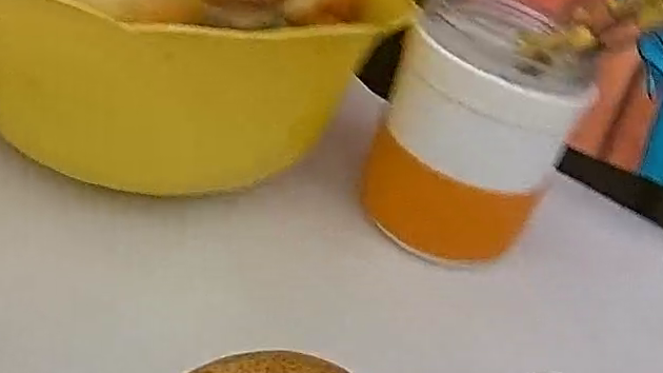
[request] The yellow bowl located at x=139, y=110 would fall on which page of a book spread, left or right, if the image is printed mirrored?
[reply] Right.
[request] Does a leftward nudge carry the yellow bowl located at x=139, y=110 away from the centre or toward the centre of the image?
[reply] Away from the centre.
